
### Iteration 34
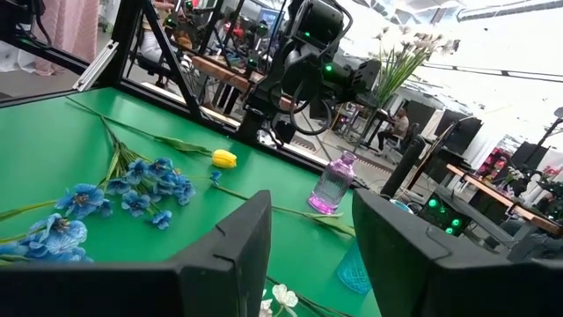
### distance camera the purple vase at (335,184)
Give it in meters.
about 0.56m

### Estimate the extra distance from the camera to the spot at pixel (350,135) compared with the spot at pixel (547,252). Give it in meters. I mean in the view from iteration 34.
about 2.34m

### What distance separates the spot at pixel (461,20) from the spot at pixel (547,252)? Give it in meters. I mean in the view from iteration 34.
about 3.59m


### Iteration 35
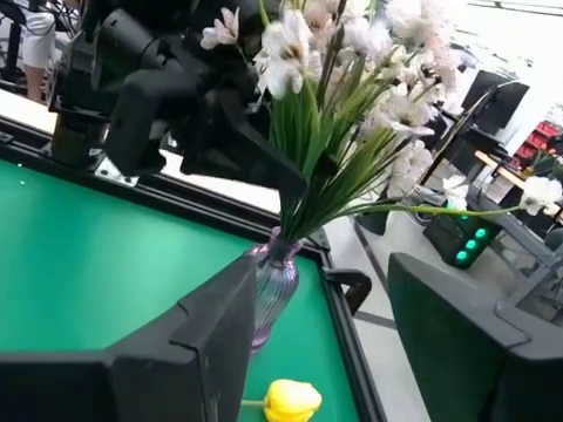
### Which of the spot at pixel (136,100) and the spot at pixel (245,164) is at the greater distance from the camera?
the spot at pixel (245,164)

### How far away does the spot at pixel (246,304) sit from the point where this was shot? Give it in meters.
about 0.09m

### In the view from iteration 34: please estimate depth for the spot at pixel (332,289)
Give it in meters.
about 0.38m

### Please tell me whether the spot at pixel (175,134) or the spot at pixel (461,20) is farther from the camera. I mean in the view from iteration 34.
the spot at pixel (461,20)


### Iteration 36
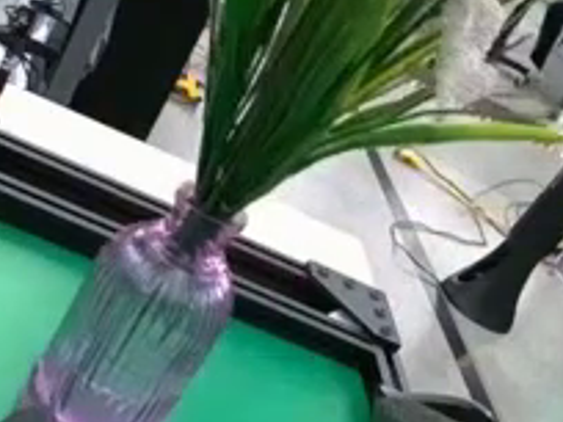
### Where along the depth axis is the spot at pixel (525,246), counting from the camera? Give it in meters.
about 3.10m

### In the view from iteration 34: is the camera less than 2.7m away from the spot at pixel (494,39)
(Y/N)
N


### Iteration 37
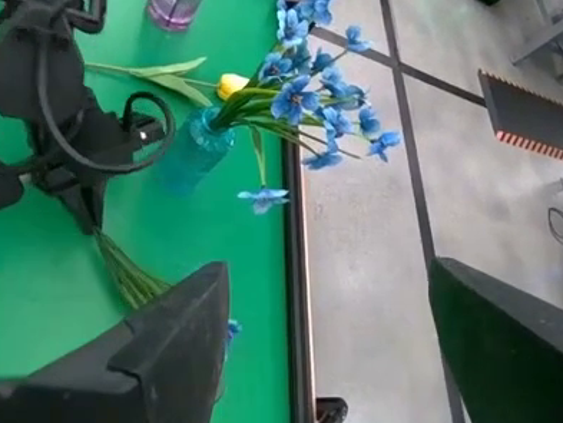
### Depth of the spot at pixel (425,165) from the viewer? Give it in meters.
about 2.23m

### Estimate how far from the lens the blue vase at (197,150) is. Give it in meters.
about 0.48m

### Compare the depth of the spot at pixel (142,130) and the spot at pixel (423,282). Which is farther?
the spot at pixel (423,282)


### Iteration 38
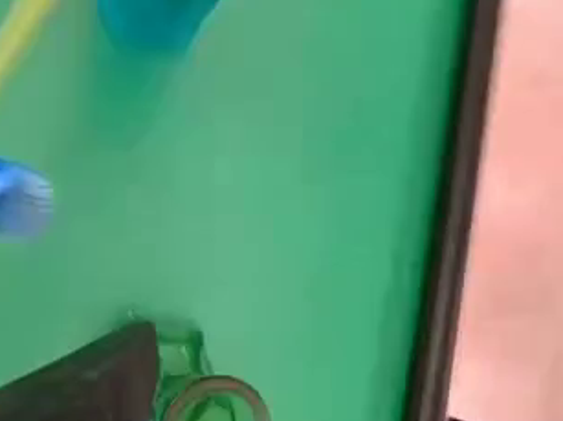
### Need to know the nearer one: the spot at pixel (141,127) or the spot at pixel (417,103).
the spot at pixel (141,127)

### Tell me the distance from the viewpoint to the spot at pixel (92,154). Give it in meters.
about 0.31m

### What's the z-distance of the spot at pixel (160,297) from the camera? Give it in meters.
about 0.31m

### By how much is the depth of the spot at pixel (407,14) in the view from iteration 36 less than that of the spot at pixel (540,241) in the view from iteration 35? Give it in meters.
2.61m

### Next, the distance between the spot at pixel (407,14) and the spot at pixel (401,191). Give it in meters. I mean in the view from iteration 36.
about 3.52m


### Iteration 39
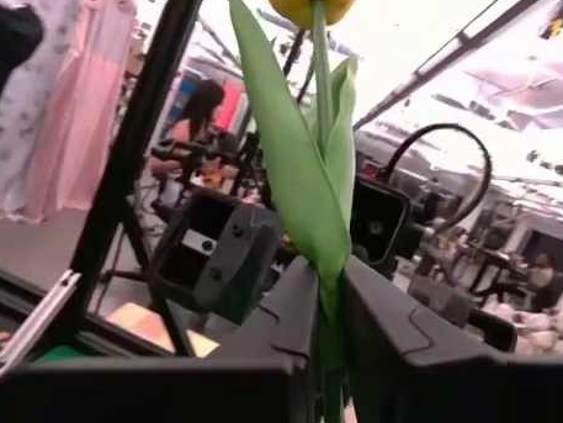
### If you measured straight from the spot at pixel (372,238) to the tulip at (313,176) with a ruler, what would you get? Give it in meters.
about 0.15m

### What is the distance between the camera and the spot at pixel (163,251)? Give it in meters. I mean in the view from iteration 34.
about 0.31m

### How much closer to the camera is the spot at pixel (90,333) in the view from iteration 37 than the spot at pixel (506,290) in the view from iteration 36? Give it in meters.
2.67m

